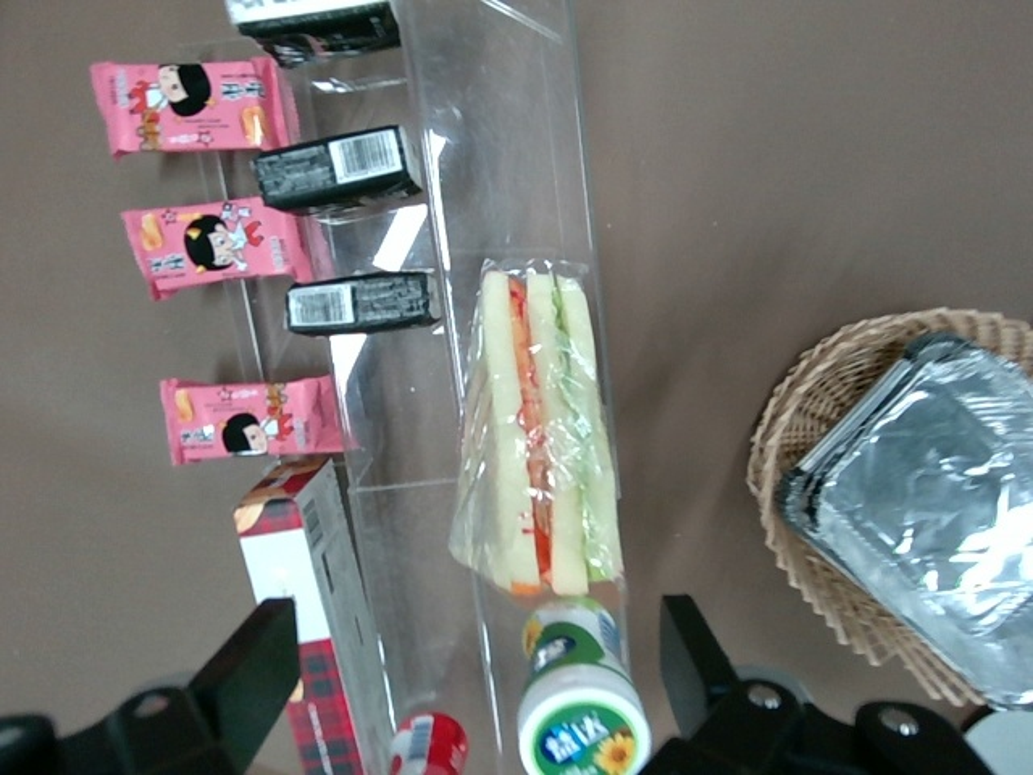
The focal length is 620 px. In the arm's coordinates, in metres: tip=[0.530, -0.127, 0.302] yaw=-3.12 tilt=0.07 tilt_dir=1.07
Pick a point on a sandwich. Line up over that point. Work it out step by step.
Sandwich: pixel (541, 436)
Where the gripper would land: (505, 495)
Error right in the picture: about 0.013 m
Error up in the picture: about 0.017 m
Picture right, in the arm's axes = (cos(yaw), sin(yaw)) = (cos(-3.12), sin(-3.12)) = (-1.000, -0.022)
Picture up, in the arm's axes = (-sin(yaw), cos(yaw)) = (0.022, -1.000)
Move = error right * picture right + error up * picture up = 0.013 * (-1.000, -0.022) + 0.017 * (0.022, -1.000) = (-0.013, -0.017) m
New position = tip + move = (0.530, -0.127) + (-0.013, -0.017) = (0.517, -0.144) m
Distance to move = sqrt((-0.013)^2 + (-0.017)^2) = 0.021 m
Already lined up (within 0.02 m)? 0.021 >= 0.02, so no
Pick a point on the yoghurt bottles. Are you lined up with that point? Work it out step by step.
Yoghurt bottles: pixel (581, 711)
Where the gripper would land: (505, 495)
Error right in the picture: about 0.028 m
Error up in the picture: about -0.097 m
Picture right, in the arm's axes = (cos(yaw), sin(yaw)) = (cos(-3.12), sin(-3.12)) = (-1.000, -0.022)
Picture up, in the arm's axes = (-sin(yaw), cos(yaw)) = (0.022, -1.000)
Move = error right * picture right + error up * picture up = 0.028 * (-1.000, -0.022) + (-0.097) * (0.022, -1.000) = (-0.030, 0.096) m
New position = tip + move = (0.530, -0.127) + (-0.030, 0.096) = (0.500, -0.031) m
Distance to move = sqrt((-0.030)^2 + 0.096^2) = 0.101 m
Lined up (within 0.02 m)? 0.101 >= 0.02, so no
